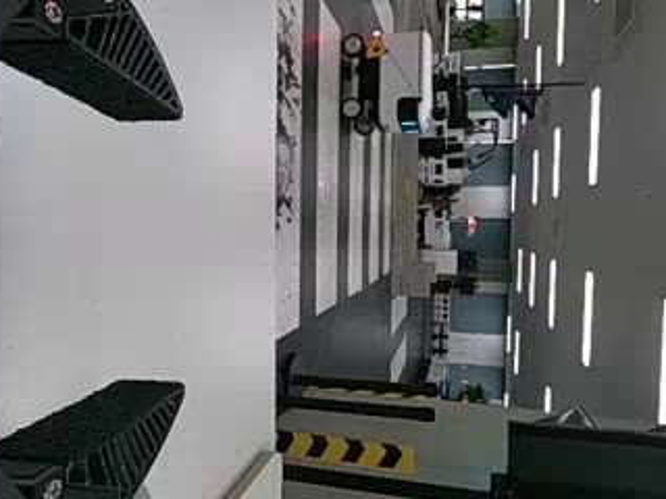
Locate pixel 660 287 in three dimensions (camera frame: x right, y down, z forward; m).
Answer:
(2.831, 0.333, 3.764)

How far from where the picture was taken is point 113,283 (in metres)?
0.341

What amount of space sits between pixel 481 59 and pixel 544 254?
19.264ft

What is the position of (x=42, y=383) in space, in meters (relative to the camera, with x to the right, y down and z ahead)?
(-0.179, 0.083, 0.285)

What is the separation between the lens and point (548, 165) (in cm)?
901.4

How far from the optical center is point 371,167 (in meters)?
5.003

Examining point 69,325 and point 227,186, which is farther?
point 227,186

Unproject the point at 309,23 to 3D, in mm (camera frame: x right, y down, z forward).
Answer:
(-153, -1472, 2932)

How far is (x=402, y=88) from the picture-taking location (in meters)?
3.555

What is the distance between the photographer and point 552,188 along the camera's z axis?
8159 millimetres

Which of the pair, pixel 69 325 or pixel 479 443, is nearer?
pixel 69 325

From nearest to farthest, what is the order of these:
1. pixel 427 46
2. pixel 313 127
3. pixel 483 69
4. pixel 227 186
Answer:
pixel 227 186, pixel 313 127, pixel 427 46, pixel 483 69

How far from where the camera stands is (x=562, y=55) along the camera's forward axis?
24.661 ft

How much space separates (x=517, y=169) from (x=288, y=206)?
999.2 cm

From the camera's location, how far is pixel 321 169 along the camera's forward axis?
3.283m

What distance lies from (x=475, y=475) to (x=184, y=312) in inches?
81.98

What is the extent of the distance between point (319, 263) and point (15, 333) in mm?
3006

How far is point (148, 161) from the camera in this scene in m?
0.377

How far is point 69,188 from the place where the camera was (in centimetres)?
30.2

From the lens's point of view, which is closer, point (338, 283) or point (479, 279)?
point (338, 283)

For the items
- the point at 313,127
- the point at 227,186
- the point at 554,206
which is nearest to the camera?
the point at 227,186

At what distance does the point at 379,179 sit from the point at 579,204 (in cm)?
320.0

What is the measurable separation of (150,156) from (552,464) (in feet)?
5.013
